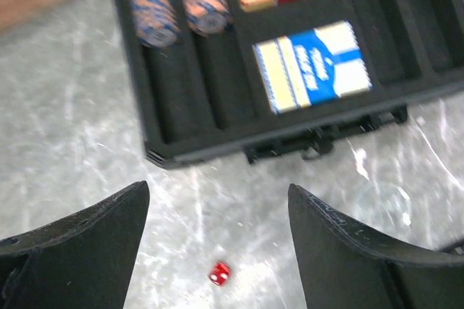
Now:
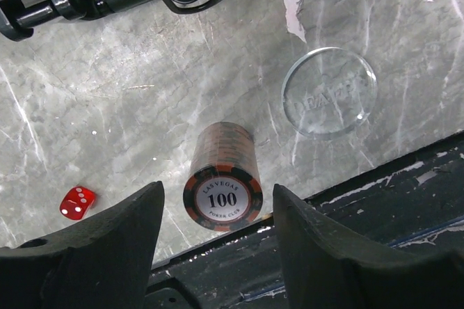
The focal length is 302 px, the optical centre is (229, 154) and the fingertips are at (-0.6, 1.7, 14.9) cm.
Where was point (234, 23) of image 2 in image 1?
[329, 167]
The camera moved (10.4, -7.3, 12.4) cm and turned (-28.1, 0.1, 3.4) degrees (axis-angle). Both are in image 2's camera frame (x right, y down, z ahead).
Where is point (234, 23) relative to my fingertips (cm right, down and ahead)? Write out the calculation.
Same point in image 1: (329, 167)
Lens distortion: small
Without the rotation = (329, 167) rotated by (28.1, -0.1, -3.4) degrees = (336, 2)
Shift in x = 336 - 234 = 102 px
Pixels from centre = 336 - 229 = 107 px
Depth = (focal length × move right - pixels from centre × move ahead) / shift = (302 × 10.4 - 107 × 12.4) / 102 = (3140.8 - 1326.8) / 102 = 1814 / 102 = 17.8 cm
Right of the camera = (x - centre x) × depth / focal length = (234 - 229) × 17.8 / 302 = 0.3 cm
Down from the camera = (y - centre y) × depth / focal length = (23 - 154) × 17.8 / 302 = -7.7 cm
From the fingertips = (right, down, depth) - fingertips = (0.3, -7.7, 17.8) - (-0.6, 1.7, 14.9) = (0.9, -9.4, 2.9) cm
If I closed now, would that point be between the fingertips? no
